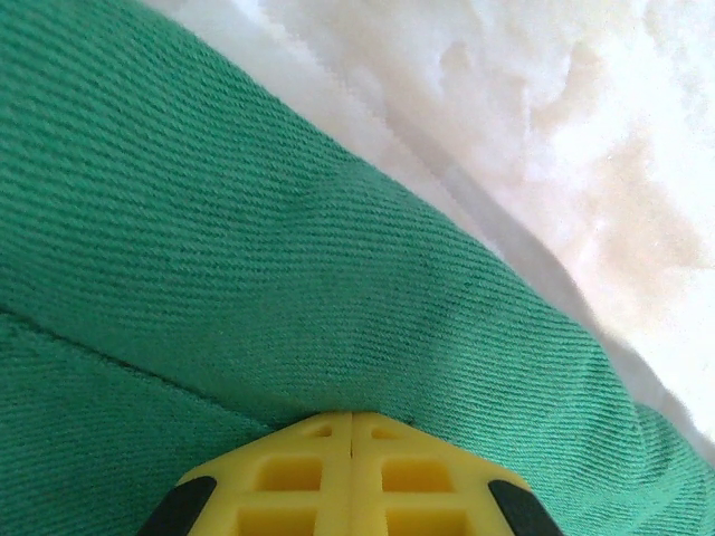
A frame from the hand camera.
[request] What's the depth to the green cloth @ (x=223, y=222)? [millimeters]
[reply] 71 mm
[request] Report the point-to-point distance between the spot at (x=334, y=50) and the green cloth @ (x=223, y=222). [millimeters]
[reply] 37 mm
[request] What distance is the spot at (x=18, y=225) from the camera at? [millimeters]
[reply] 60 mm
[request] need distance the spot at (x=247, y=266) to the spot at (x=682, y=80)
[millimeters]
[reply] 114 mm
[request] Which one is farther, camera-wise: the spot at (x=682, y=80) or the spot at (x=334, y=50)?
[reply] the spot at (x=682, y=80)
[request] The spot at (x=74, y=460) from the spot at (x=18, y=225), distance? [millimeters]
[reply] 40 mm
